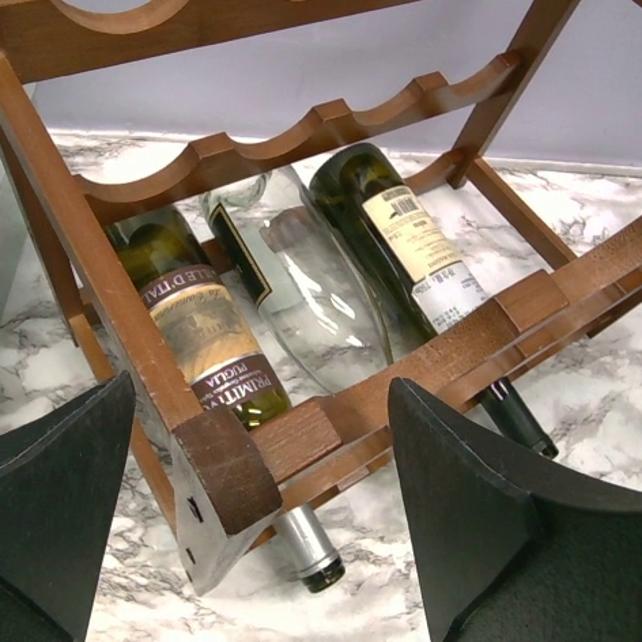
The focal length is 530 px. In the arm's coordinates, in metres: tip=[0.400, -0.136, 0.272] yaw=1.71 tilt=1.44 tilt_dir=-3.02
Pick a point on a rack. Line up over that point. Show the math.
Rack: pixel (22, 36)
Where the gripper would land: (208, 547)
Gap right in the image ≈ -0.101 m
Gap up in the image ≈ 0.147 m
Image right, in the arm's axes = (cos(yaw), sin(yaw)) = (cos(1.71), sin(1.71)) = (-0.139, 0.990)
Image up, in the arm's axes = (-sin(yaw), cos(yaw)) = (-0.990, -0.139)
Move = gap right × image right + gap up × image up = -0.101 × (-0.139, 0.990) + 0.147 × (-0.990, -0.139) = (-0.131, -0.120) m
Target = tip + move = (0.400, -0.136) + (-0.131, -0.120) = (0.269, -0.256) m
Length of the move = √((-0.131)² + (-0.120)²) = 0.178 m
Lined up before moving (within 0.02 m)? 0.178 ≥ 0.02, so no
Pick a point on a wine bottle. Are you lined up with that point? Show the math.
Wine bottle: pixel (406, 257)
Where the gripper would land: (208, 547)
Gap right in the image ≈ 0.133 m
Gap up in the image ≈ 0.200 m
Image right, in the arm's axes = (cos(yaw), sin(yaw)) = (cos(1.71), sin(1.71)) = (-0.139, 0.990)
Image up, in the arm's axes = (-sin(yaw), cos(yaw)) = (-0.990, -0.139)
Move = gap right × image right + gap up × image up = 0.133 × (-0.139, 0.990) + 0.200 × (-0.990, -0.139) = (-0.216, 0.104) m
Target = tip + move = (0.400, -0.136) + (-0.216, 0.104) = (0.184, -0.032) m
Length of the move = √((-0.216)² + 0.104²) = 0.240 m
Lined up (within 0.02 m)? 0.240 ≥ 0.02, so no
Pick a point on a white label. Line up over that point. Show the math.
White label: pixel (448, 294)
Where the gripper would land: (208, 547)
Gap right in the image ≈ 0.163 m
Gap up in the image ≈ 0.170 m
Image right, in the arm's axes = (cos(yaw), sin(yaw)) = (cos(1.71), sin(1.71)) = (-0.139, 0.990)
Image up, in the arm's axes = (-sin(yaw), cos(yaw)) = (-0.990, -0.139)
Move = gap right × image right + gap up × image up = 0.163 × (-0.139, 0.990) + 0.170 × (-0.990, -0.139) = (-0.191, 0.138) m
Target = tip + move = (0.400, -0.136) + (-0.191, 0.138) = (0.209, 0.002) m
Length of the move = √((-0.191)² + 0.138²) = 0.236 m
Lined up before moving (within 0.02 m)? 0.236 ≥ 0.02, so no
